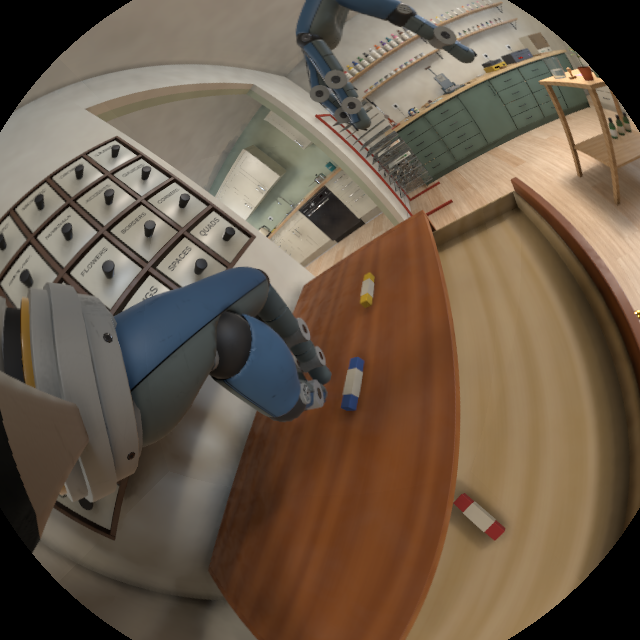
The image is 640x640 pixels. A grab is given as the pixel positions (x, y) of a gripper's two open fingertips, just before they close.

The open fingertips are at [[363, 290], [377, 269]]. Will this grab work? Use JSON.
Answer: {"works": false, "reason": "slips"}

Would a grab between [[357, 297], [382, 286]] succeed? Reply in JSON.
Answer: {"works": true}

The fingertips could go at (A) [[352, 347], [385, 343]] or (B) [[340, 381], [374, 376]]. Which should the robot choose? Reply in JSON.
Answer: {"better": "B", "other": "misses"}

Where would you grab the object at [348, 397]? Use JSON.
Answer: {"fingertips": [[340, 398], [370, 373]]}

